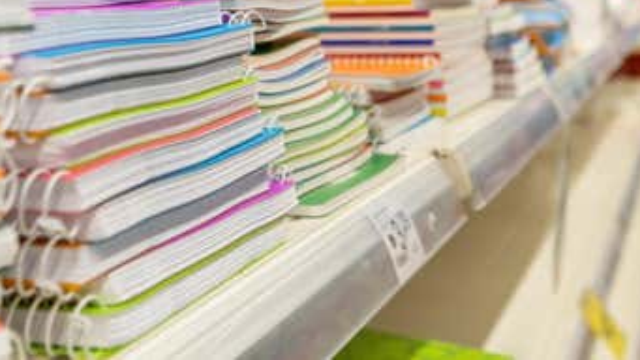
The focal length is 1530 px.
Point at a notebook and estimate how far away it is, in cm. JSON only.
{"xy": [169, 250], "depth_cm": 67.7}
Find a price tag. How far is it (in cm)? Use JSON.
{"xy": [398, 239], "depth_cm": 83.8}
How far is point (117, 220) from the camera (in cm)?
64.3
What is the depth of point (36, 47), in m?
0.626
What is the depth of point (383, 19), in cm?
109.4
